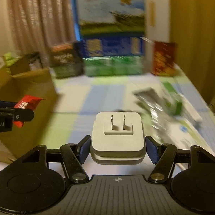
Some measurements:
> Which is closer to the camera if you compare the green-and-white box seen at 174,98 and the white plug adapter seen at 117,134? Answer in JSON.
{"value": "white plug adapter"}
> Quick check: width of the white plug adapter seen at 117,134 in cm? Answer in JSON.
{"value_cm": 5.2}
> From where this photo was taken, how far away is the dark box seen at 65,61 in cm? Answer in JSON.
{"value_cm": 57.8}
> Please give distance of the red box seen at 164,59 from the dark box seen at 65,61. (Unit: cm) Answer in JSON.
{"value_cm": 45.3}
